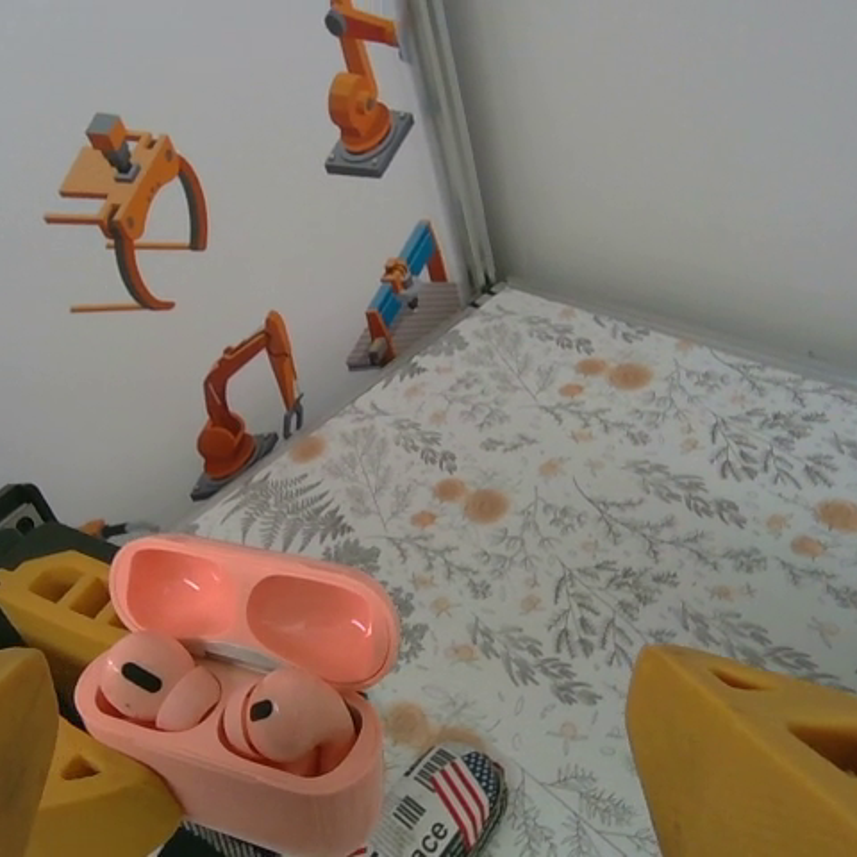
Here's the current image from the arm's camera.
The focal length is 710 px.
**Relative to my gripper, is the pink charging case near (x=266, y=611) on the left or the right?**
left

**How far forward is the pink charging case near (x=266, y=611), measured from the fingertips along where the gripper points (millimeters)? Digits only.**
33

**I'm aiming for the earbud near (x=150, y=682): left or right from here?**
left

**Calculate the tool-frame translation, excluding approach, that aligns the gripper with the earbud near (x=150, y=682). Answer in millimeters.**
left by 34, down by 24

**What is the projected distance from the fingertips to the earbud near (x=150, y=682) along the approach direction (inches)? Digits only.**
0.9

